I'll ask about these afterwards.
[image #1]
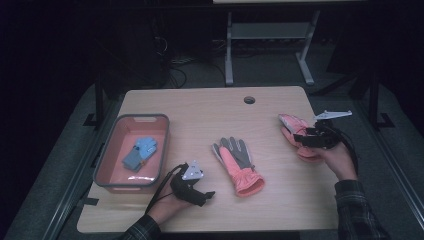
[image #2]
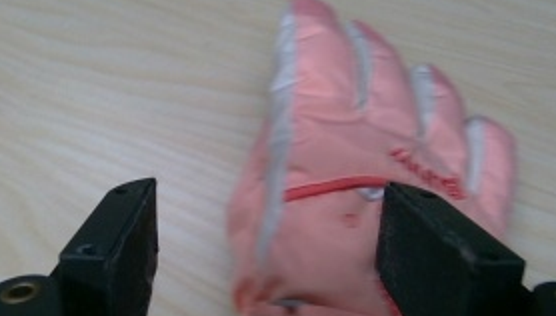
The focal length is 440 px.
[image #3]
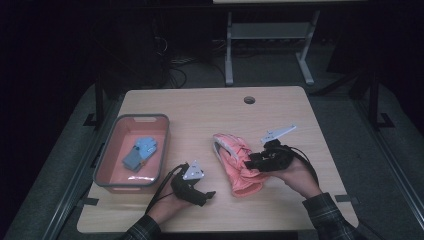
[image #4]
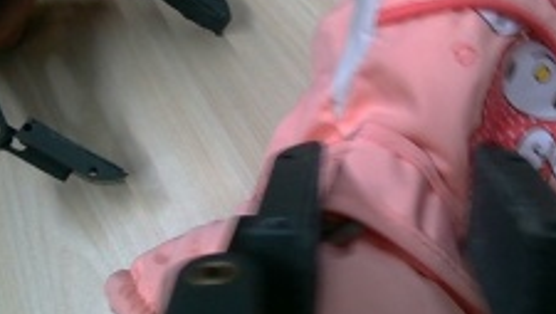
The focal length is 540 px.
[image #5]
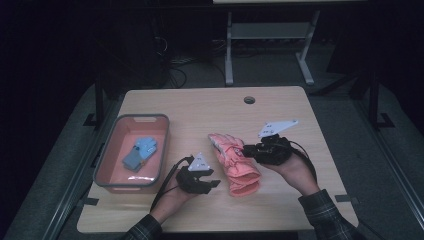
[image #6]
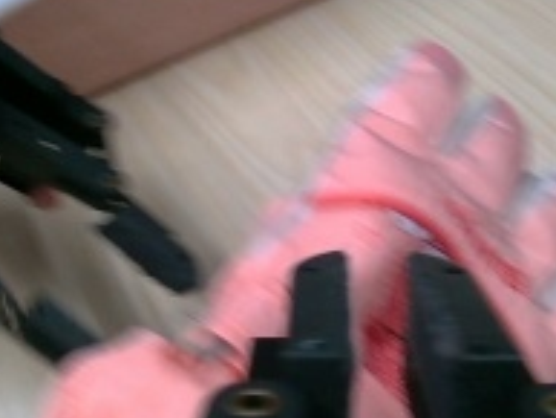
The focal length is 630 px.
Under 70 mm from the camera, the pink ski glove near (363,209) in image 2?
no
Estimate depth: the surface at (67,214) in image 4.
Depth: 237 mm.
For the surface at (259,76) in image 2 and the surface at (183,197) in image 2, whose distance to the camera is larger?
The surface at (259,76) in image 2.
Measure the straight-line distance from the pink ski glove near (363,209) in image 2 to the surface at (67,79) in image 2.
Just about 180 mm.
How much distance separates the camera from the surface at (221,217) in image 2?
The surface at (221,217) in image 2 sits about 191 mm away.
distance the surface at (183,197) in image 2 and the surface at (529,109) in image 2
I get 176 mm.
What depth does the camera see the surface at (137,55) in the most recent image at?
341 mm from the camera.
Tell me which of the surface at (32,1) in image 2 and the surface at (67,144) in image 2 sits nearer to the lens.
That's the surface at (67,144) in image 2.
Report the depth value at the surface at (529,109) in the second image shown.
It's 232 mm away.
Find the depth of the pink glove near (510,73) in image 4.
120 mm, roughly.
